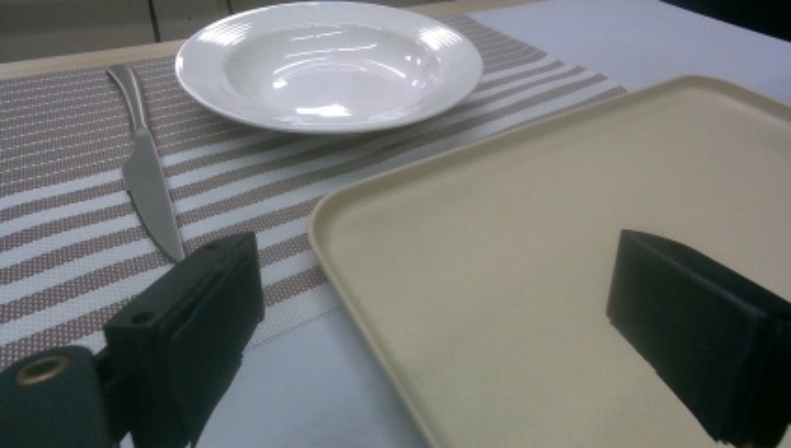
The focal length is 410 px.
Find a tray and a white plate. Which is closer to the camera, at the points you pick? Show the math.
Tray: pixel (465, 245), depth ≈ 20.9 cm
White plate: pixel (297, 68), depth ≈ 32.5 cm
Depths: 20.9 < 32.5
Answer: tray
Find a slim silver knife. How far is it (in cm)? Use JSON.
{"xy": [144, 176], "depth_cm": 23.0}
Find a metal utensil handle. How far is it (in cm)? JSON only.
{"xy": [120, 71], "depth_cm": 31.1}
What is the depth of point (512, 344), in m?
0.173
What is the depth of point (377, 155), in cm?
26.1
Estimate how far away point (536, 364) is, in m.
0.167
